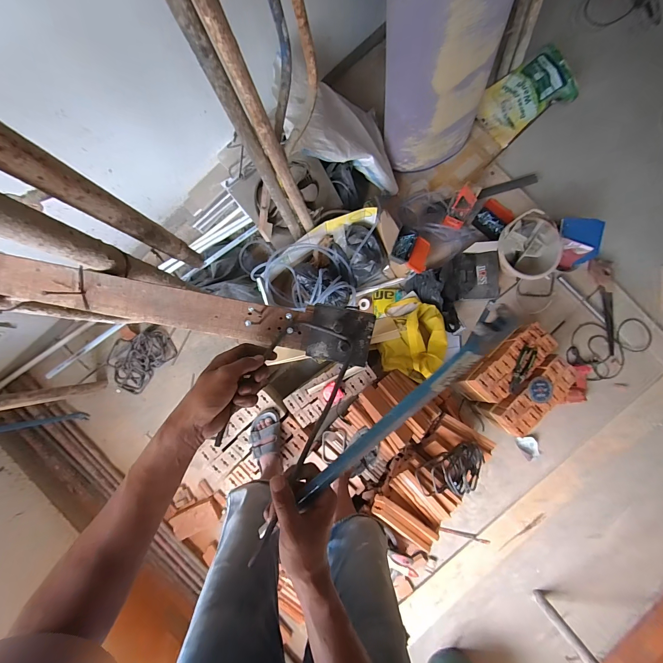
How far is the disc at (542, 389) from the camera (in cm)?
116.4
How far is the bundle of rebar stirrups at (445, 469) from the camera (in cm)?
108.5
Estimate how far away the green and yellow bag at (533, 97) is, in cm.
139.2
